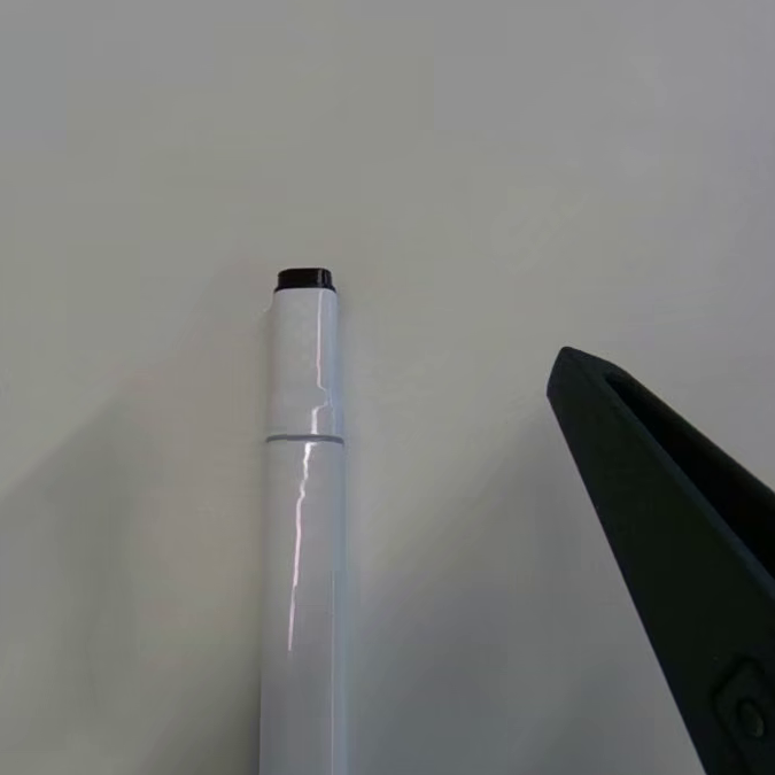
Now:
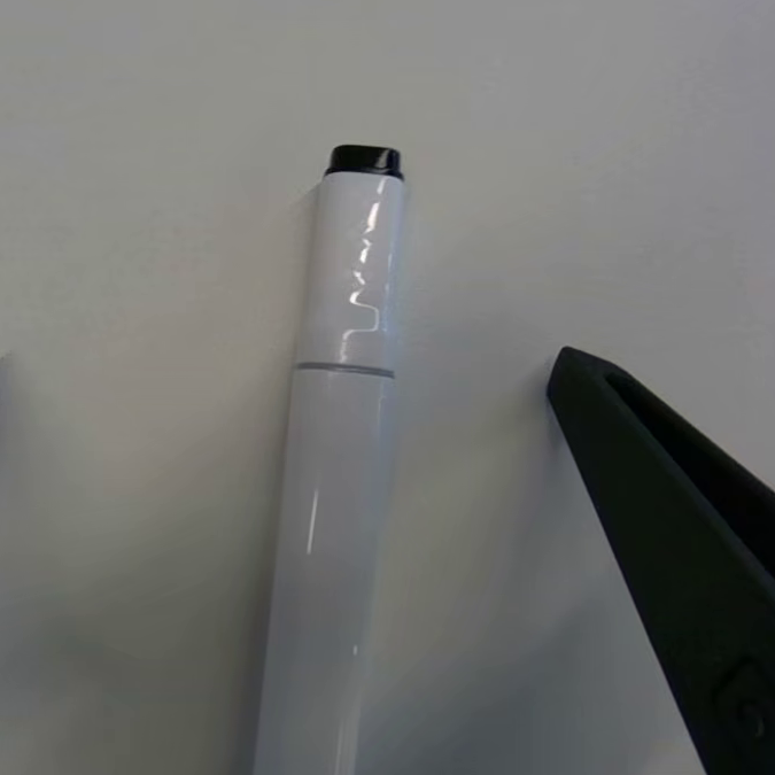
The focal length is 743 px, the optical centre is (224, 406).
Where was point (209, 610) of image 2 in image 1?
[214, 660]
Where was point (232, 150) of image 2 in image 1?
[205, 285]
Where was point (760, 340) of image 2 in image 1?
[658, 386]
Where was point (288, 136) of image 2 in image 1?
[248, 270]
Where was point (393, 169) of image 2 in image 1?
[327, 283]
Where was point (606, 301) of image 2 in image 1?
[521, 368]
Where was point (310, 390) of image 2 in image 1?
[282, 459]
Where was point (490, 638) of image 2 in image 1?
[464, 666]
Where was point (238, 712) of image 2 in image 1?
[246, 753]
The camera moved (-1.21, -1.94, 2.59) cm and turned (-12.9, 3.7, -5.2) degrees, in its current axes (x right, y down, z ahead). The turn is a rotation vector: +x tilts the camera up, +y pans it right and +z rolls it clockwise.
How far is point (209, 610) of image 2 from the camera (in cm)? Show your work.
Match in image 1: (214, 660)
Lens distortion: small
Corrected for the turn = (214, 660) rotated by (12.9, -3.7, 5.2) degrees = (153, 481)
Parallax in y = 481 - 610 = -129 px
Pixels from centre = 481 - 406 = 75 px
Depth = (focal length · move down - pixels from centre · move ahead) / parallax = (743 · (-1.94) - 75 · 2.59) / (-129) = (-1441.42 - 194.25) / (-129) = -1635.67 / (-129) = 12.7 cm
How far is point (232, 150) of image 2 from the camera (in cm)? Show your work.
Match in image 1: (205, 285)
Lens distortion: small
Corrected for the turn = (205, 285) rotated by (12.9, -3.7, 5.2) degrees = (174, 99)
Parallax in x = 174 - 232 = -58 px
Pixels from centre = 174 - 224 = -50 px
Depth = (focal length · move right - pixels from centre · move ahead) / parallax = (743 · (-1.21) - (-50) · 2.59) / (-58) = (-899.03 - (-129.5)) / (-58) = -769.53 / (-58) = 13.3 cm
